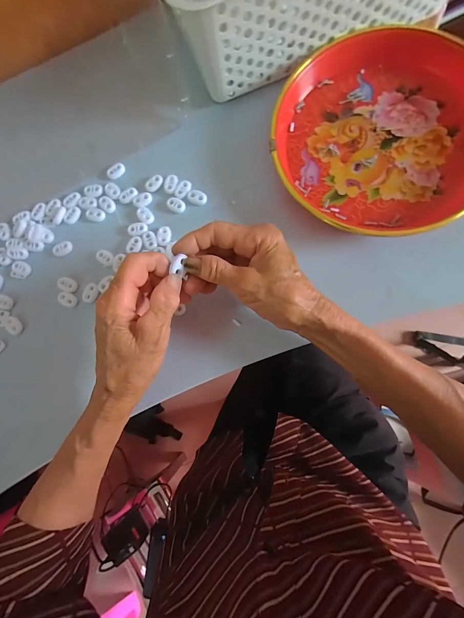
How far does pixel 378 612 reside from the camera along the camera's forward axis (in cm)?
19.2

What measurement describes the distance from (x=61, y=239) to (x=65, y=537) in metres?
0.296

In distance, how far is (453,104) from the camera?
30.2cm

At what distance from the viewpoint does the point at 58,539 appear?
0.796 feet

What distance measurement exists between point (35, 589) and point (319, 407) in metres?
0.341

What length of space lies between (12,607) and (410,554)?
38.9cm

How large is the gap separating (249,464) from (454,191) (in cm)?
39.8

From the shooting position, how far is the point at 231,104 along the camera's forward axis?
0.337 m

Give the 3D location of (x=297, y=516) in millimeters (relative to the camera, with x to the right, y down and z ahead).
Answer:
(67, 214, 302)

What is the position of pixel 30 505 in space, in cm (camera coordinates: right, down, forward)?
(-16.8, 16.5, 24.5)

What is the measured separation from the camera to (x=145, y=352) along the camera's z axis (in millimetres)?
221

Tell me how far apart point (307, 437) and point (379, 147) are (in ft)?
1.160

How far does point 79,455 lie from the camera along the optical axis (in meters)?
0.239

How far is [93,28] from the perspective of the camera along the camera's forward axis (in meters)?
0.360

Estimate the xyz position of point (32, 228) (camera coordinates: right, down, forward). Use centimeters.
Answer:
(-23.1, -9.3, 33.8)

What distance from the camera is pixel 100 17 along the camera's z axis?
0.353 meters

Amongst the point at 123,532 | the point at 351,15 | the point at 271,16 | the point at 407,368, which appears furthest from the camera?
the point at 123,532

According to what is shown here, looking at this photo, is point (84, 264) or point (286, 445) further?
point (286, 445)

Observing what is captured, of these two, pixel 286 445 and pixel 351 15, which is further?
pixel 286 445

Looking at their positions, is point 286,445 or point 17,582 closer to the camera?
point 17,582

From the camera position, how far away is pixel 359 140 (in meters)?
0.315

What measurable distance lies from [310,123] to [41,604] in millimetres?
515

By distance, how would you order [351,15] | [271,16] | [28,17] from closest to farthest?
[271,16], [351,15], [28,17]
